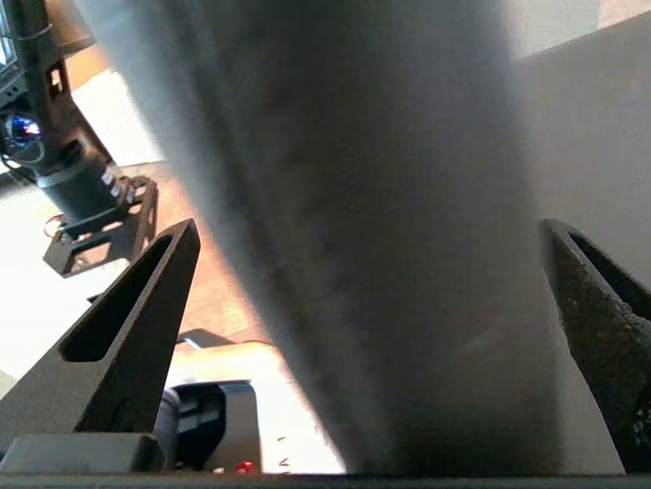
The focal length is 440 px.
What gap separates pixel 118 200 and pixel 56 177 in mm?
78

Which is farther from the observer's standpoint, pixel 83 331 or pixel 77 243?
pixel 77 243

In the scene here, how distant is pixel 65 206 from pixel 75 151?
7.3 centimetres

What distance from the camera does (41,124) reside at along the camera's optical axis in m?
0.537

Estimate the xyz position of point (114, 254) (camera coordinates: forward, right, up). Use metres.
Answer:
(0.558, -0.265, -0.012)

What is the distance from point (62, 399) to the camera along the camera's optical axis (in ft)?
0.221

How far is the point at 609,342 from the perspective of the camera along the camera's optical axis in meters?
0.083

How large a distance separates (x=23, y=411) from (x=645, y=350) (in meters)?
0.100

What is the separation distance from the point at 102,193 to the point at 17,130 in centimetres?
11.6

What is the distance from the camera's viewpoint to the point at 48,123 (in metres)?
0.542

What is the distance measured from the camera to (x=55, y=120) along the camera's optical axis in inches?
21.59

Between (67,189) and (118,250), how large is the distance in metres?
0.105

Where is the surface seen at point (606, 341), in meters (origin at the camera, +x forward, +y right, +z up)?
(0.084, 0.055, -0.019)

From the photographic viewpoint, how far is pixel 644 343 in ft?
0.240

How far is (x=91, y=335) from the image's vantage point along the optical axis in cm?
8.2

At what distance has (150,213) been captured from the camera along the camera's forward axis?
642 millimetres

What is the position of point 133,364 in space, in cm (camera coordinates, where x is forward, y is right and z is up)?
(8.1, -3.5, -2.2)

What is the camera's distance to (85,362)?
7.4 cm

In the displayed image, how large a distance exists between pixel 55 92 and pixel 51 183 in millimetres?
113
